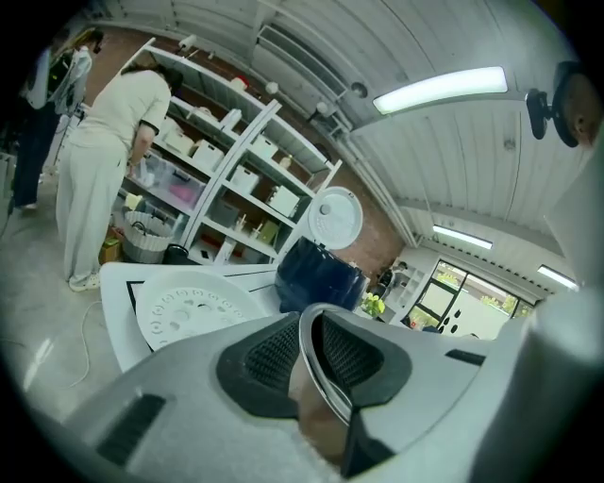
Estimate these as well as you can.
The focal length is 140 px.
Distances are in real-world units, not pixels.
Question: If I drew a straight line from the point at (366, 143) to the point at (405, 205), how long would it be?
Answer: About 1.56 meters

Question: What's the length of the vector from the point at (338, 149) to the point at (376, 274)?
Answer: About 3.30 meters

Question: When you look at this photo, can you tell me which of the two, the point at (376, 274) or the point at (338, 149), is positioned farther away from the camera that took it?
Answer: The point at (376, 274)

Question: Which is further into the scene, the point at (297, 155) or the point at (364, 271)?
Answer: The point at (364, 271)

Question: how far away is the point at (297, 155) from the point at (364, 271)
Answer: About 3.03 meters

